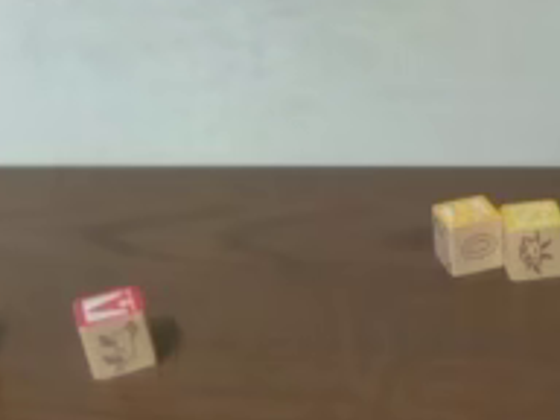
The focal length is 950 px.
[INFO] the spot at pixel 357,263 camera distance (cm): 51.2
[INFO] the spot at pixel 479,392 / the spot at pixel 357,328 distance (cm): 8.0
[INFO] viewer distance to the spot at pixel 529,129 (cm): 57.1
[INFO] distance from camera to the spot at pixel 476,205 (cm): 47.7
